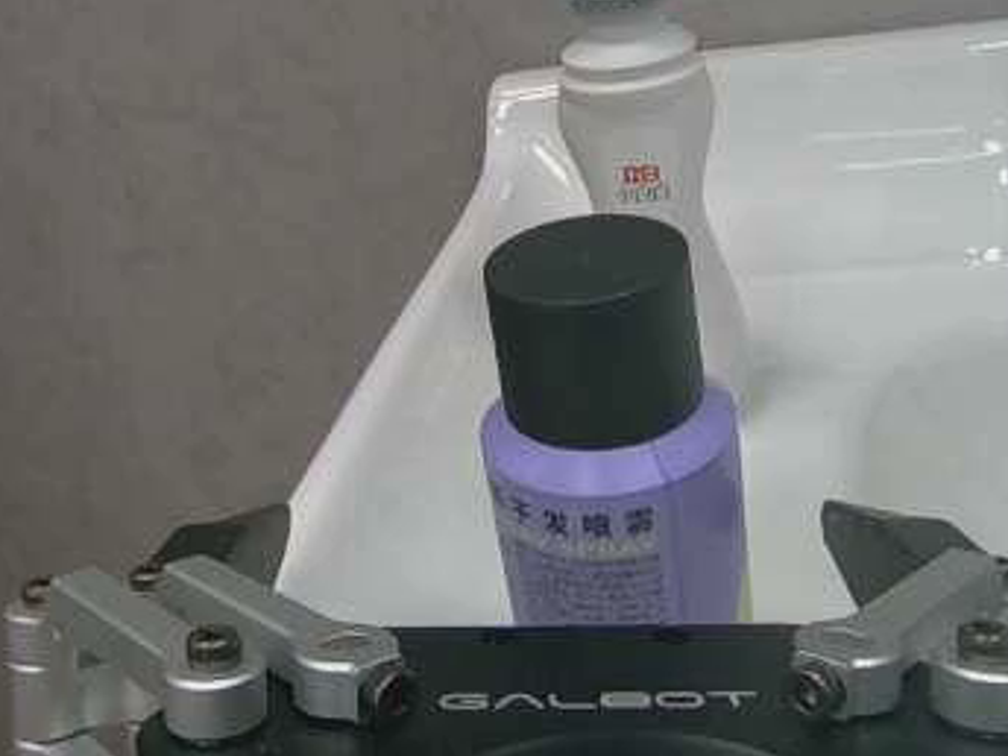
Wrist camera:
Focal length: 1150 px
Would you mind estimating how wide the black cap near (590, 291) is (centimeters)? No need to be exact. About 3cm across.
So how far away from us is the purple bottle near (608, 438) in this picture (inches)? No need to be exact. Depth: 7in.
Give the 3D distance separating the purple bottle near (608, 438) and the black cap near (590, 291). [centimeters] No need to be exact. That's roughly 2cm.
